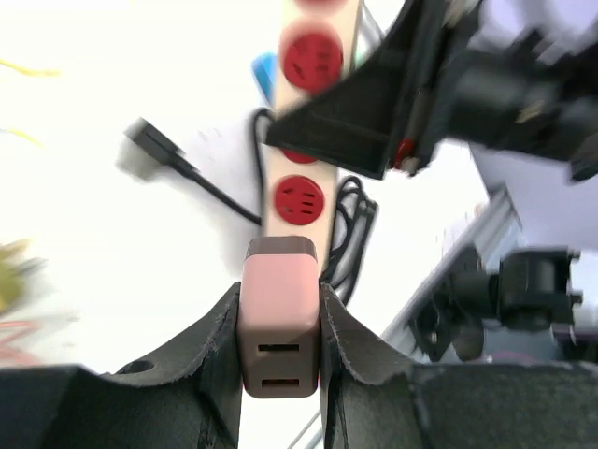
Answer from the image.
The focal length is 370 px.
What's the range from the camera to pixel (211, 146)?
316mm
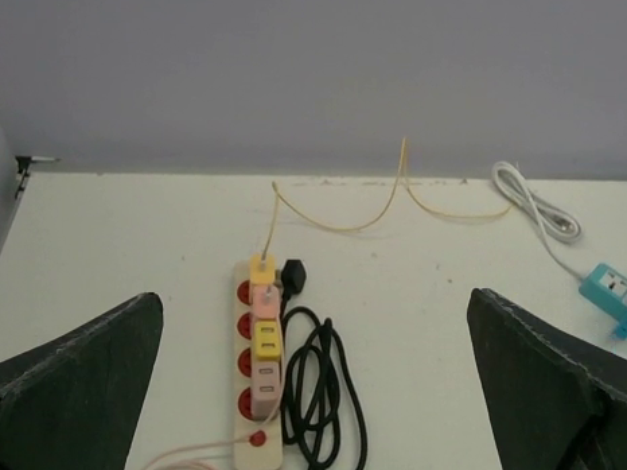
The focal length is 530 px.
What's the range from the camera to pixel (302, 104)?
754mm
